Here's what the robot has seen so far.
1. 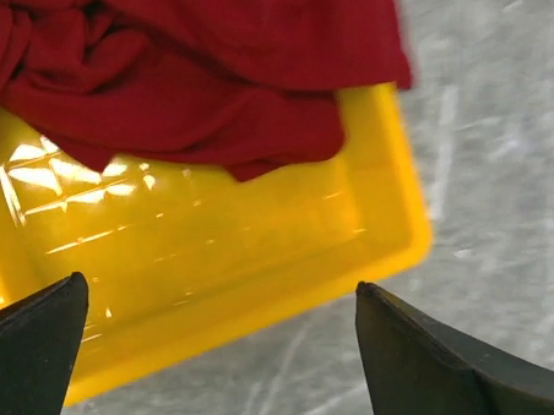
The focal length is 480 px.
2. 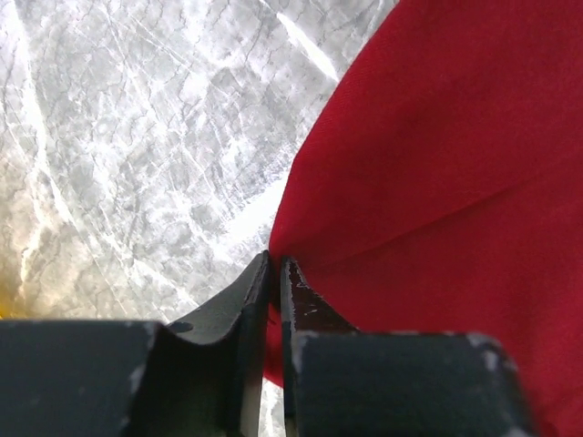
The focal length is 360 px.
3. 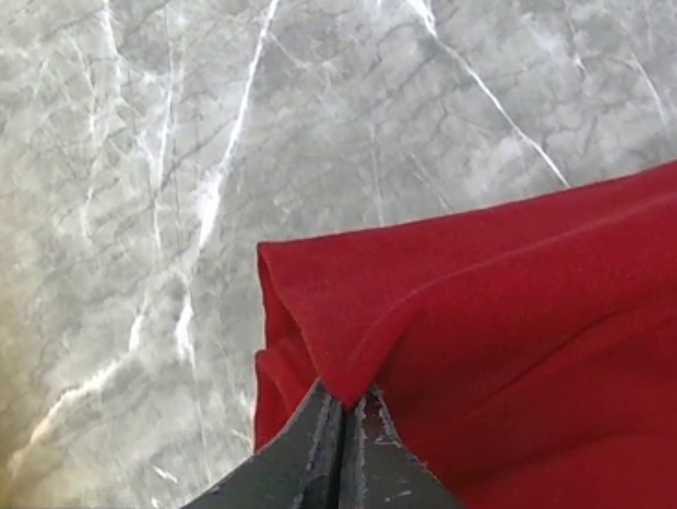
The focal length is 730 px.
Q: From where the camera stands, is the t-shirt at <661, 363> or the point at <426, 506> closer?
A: It looks like the point at <426, 506> is nearer.
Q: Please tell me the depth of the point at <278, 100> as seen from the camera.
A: The point at <278, 100> sits about 26.0 cm away.
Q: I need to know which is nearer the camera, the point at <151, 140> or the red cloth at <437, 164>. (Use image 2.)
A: The red cloth at <437, 164>.
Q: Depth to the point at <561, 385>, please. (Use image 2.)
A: 14.2 cm from the camera.
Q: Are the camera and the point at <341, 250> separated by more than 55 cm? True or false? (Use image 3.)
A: False.
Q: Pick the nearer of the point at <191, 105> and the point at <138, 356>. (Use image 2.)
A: The point at <138, 356>, I think.
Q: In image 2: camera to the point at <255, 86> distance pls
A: 14.2 cm.
